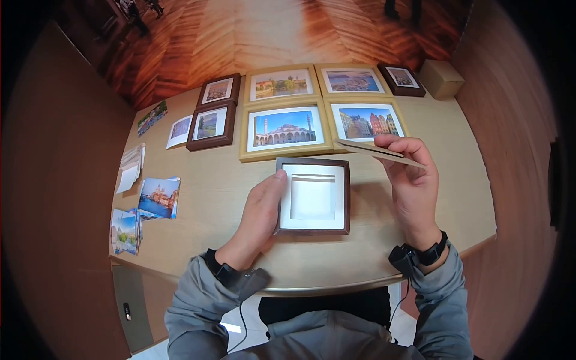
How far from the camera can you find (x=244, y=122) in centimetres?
41.2

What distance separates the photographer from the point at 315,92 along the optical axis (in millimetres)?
411

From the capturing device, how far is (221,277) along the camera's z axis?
0.259m

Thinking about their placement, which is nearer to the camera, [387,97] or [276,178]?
[276,178]

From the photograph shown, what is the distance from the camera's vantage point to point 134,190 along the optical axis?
1.390 feet

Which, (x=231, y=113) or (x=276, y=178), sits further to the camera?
(x=231, y=113)

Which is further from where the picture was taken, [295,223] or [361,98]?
[361,98]

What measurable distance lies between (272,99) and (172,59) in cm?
33.2

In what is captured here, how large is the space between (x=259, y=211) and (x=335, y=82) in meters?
0.391

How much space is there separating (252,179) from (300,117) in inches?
7.04

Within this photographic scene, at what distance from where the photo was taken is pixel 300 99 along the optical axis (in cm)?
41.0

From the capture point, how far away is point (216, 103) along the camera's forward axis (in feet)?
1.432

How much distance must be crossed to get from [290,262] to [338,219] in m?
0.121

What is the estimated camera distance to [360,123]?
376 millimetres

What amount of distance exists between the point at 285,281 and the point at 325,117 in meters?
0.345

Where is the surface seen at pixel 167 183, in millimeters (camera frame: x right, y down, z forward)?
(-289, -1, 405)

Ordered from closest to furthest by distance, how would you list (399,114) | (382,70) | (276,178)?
1. (276,178)
2. (399,114)
3. (382,70)

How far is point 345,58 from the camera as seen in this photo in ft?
1.387

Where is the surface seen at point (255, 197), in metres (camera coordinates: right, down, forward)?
(-0.038, 0.021, 0.275)

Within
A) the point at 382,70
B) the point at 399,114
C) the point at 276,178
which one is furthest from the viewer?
the point at 382,70

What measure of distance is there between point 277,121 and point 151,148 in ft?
1.298

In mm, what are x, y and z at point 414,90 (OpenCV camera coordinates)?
(384, -267, 377)

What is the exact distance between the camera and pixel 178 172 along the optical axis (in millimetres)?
416
